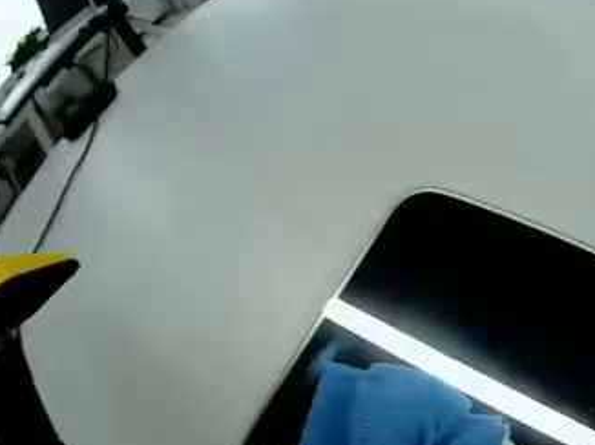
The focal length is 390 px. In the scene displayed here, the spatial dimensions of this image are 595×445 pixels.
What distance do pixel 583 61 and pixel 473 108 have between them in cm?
10.7

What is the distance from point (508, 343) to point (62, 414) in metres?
0.271

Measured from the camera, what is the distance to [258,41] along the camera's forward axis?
379 millimetres

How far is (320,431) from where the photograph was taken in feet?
0.366

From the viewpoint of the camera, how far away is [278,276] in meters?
0.189

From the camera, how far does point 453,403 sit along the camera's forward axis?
0.101 m

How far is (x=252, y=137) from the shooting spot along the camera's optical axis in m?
0.267

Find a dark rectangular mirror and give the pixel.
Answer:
(579, 352)

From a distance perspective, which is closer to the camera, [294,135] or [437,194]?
[437,194]

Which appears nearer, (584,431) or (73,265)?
(584,431)

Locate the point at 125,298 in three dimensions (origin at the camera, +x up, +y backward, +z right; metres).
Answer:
(-0.044, -0.232, -0.115)

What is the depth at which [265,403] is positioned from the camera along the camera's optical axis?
0.485 feet

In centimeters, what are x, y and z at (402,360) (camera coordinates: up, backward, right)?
(-5.2, -13.6, 4.0)

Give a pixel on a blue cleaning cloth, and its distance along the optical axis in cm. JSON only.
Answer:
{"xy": [396, 425], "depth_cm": 9.6}

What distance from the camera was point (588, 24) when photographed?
0.740 ft

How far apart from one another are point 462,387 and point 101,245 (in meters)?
0.274

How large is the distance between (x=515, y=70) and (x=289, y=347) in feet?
0.734

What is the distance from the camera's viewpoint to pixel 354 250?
179 mm

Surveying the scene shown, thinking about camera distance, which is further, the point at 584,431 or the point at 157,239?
the point at 157,239
